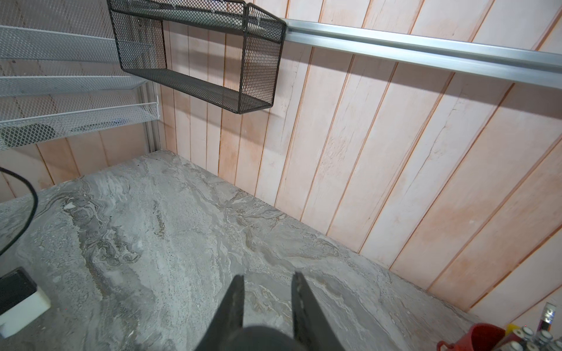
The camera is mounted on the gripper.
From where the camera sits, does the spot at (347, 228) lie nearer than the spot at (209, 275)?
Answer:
no
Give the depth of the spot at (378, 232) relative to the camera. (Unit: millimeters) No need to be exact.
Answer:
419 mm
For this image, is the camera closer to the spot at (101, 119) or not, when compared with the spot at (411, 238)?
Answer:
no
